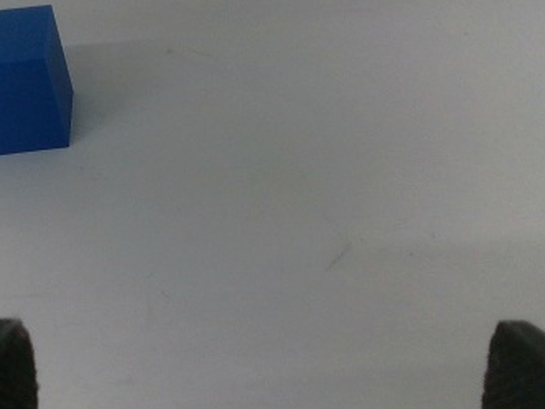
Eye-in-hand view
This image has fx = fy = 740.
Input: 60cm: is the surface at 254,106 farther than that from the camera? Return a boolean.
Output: False
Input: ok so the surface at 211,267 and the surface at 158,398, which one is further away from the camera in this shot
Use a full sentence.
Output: Checking the surface at 211,267 against the surface at 158,398, the farther from the camera turns out to be the surface at 211,267.
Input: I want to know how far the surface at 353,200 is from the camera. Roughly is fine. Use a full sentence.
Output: The camera sees the surface at 353,200 at a depth of 33cm.
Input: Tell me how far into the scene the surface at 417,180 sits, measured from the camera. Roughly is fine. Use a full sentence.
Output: The surface at 417,180 sits 34cm from the camera.
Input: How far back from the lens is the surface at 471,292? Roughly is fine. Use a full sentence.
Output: The surface at 471,292 has a depth from the camera of 29cm.
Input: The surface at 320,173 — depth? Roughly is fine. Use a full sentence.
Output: The surface at 320,173 has a depth from the camera of 35cm.
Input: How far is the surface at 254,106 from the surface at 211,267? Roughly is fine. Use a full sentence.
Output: The direct distance between the surface at 254,106 and the surface at 211,267 works out to 11cm.
